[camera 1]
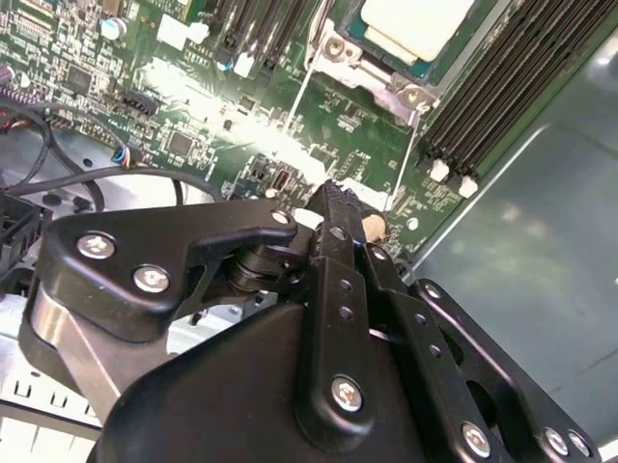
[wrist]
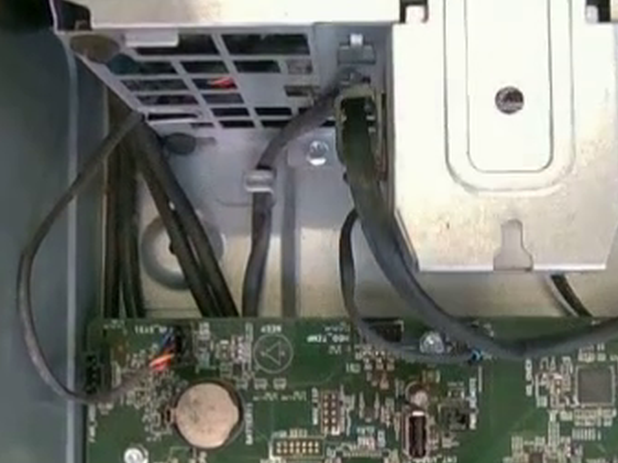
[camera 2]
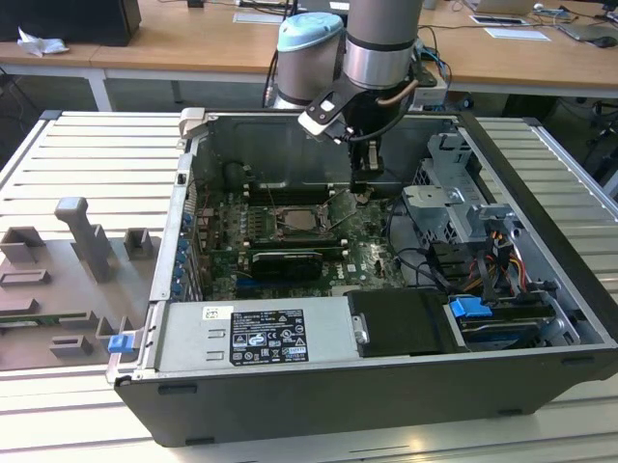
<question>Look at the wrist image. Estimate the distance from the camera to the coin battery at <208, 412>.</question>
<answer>about 23 centimetres</answer>
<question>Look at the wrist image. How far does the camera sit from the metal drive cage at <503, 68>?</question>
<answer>about 15 centimetres</answer>
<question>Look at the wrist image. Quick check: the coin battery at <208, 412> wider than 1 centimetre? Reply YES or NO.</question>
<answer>YES</answer>
